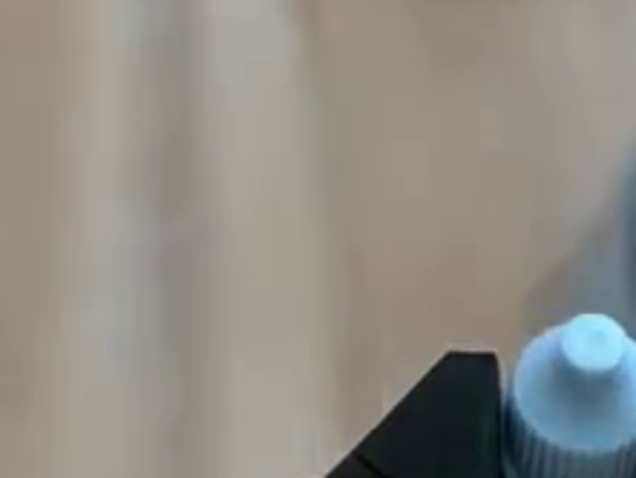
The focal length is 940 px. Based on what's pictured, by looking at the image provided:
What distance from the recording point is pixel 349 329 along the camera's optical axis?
0.30 m

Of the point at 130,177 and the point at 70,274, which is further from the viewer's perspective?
the point at 130,177

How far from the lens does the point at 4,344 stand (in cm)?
27.0

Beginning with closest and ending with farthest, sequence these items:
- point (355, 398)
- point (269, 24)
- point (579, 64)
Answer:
point (355, 398) < point (269, 24) < point (579, 64)

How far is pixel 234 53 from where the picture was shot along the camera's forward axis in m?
0.36

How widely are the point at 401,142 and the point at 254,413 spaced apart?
0.13 meters

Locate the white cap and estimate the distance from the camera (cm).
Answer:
(582, 407), 8.8 cm

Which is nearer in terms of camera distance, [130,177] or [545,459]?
[545,459]

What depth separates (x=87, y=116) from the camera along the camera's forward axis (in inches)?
12.78

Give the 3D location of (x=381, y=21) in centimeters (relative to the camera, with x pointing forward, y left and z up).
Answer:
(39.6, -2.8, 9.2)

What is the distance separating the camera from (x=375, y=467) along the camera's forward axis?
0.241 feet

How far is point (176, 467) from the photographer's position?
26.2 cm

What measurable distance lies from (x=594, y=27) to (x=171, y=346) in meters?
0.27

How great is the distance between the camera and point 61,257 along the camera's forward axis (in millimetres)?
291

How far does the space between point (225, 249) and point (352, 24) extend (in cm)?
13.0

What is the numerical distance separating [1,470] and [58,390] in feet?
0.08

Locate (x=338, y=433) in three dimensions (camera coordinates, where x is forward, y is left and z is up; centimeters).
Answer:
(28.0, -0.7, -5.7)

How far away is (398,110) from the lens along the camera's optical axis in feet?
1.20
